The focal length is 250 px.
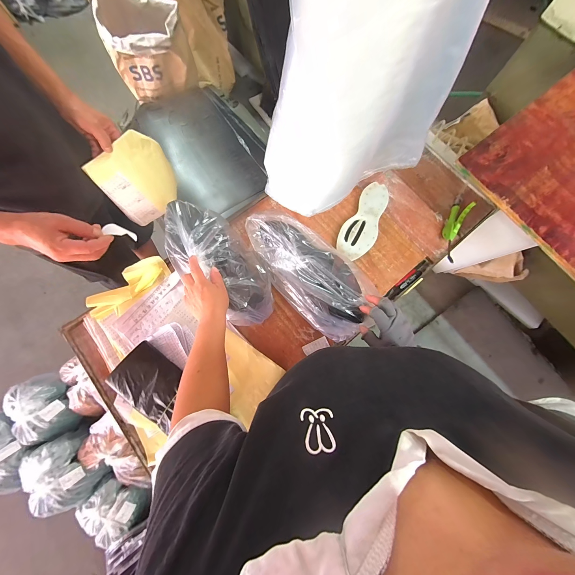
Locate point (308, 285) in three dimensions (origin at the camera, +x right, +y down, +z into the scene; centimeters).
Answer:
(4.2, -0.4, 49.0)

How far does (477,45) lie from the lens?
180.2 centimetres

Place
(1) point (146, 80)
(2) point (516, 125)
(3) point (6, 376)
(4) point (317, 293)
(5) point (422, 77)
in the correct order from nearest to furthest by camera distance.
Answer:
1. (5) point (422, 77)
2. (4) point (317, 293)
3. (2) point (516, 125)
4. (3) point (6, 376)
5. (1) point (146, 80)

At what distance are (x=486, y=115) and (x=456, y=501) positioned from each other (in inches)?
50.48

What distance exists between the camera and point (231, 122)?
1.306m

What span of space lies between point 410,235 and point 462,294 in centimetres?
95.8

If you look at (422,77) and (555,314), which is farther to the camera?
(555,314)

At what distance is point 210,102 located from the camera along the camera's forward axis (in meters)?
1.313

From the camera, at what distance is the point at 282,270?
0.492 m

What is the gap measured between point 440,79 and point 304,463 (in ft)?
1.397

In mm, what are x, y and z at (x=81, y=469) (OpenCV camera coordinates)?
(-842, 743, 1005)

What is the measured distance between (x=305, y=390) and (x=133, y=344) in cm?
55.9

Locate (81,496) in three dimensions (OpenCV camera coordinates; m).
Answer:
(-0.846, 0.859, 1.009)

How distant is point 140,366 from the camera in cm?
57.5

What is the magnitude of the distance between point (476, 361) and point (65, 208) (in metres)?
1.732

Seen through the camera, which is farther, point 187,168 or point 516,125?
point 187,168

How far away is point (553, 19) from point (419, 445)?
130.0cm

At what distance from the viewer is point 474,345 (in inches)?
55.24

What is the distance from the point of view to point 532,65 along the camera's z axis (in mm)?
849

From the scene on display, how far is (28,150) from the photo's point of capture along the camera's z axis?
47.8 centimetres

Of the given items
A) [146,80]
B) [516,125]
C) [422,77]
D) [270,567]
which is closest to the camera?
[270,567]

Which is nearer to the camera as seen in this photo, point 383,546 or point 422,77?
point 383,546

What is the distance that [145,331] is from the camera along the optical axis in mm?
634
